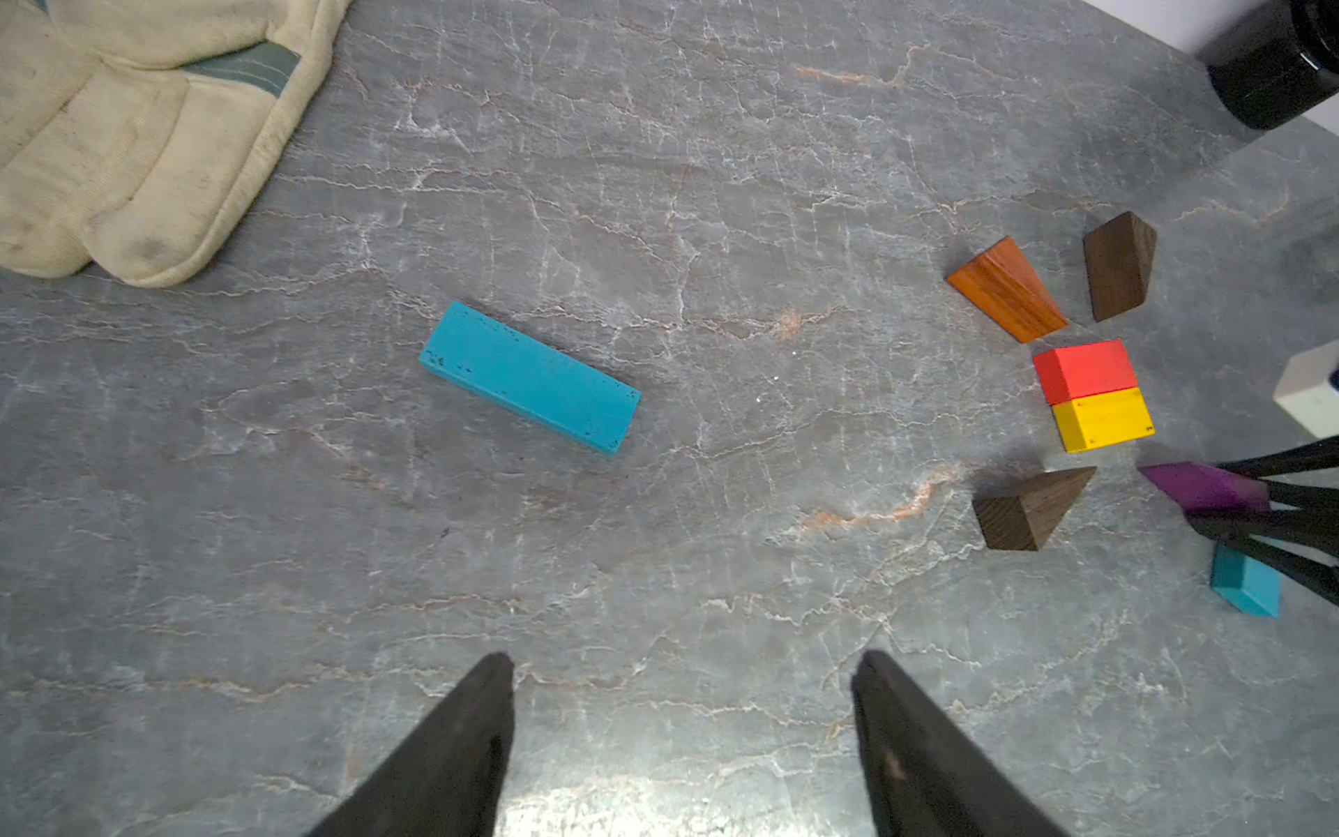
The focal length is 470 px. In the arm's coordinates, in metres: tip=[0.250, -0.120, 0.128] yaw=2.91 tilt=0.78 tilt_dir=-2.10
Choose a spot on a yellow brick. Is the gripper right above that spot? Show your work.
Yellow brick: pixel (1104, 420)
Spot straight below the gripper: (601, 611)
Error right in the image: about 0.291 m
Error up in the image: about 0.093 m
Image right, in the arm's axes = (cos(yaw), sin(yaw)) = (cos(2.91), sin(2.91)) = (-0.973, 0.230)
Image up, in the arm's axes = (-sin(yaw), cos(yaw)) = (-0.230, -0.973)
Move = error right * image right + error up * image up = 0.291 * (-0.973, 0.230) + 0.093 * (-0.230, -0.973) = (-0.305, -0.024) m
Goal = tip + move = (0.250, -0.120) + (-0.305, -0.024) = (-0.055, -0.144) m
Distance to move = sqrt((-0.305)^2 + (-0.024)^2) = 0.306 m
Lined up (within 0.02 m)? 0.306 >= 0.02, so no
